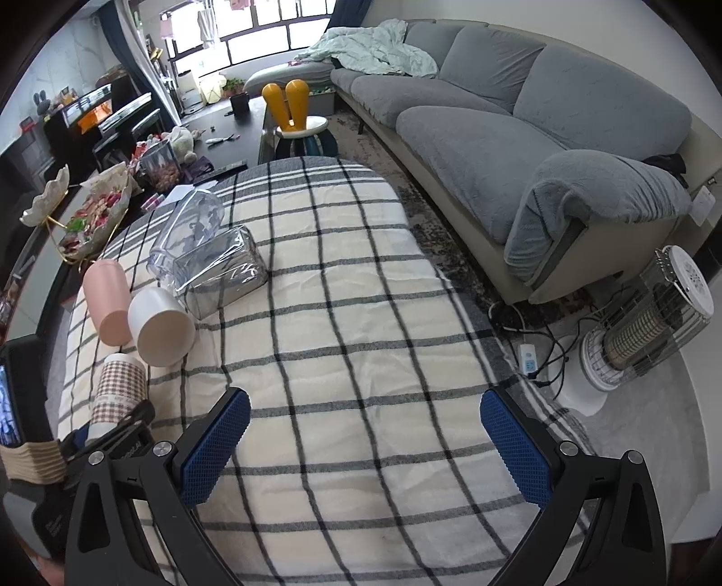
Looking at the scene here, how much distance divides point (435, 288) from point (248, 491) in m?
0.264

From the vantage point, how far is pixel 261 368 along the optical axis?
243 mm

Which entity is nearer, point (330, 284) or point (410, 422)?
point (410, 422)

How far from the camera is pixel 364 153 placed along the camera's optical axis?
1.381 meters

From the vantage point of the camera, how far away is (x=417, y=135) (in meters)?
0.776

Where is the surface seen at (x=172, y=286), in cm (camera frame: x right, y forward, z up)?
(-24.3, 28.9, 3.0)

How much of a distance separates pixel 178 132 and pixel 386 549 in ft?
3.883

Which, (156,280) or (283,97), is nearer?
(156,280)

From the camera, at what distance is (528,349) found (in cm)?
72.0

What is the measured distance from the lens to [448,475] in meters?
0.181

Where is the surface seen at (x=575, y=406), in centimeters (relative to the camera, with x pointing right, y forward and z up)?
(61.8, 61.1, -28.3)

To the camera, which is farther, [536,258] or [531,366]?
[531,366]

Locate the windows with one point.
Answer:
(253, 35)

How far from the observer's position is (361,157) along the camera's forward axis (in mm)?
1360

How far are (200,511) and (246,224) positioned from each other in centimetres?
35.3

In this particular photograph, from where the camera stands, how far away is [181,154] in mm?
674

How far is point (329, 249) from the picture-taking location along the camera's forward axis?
317 mm

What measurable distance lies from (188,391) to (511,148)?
89.9 centimetres
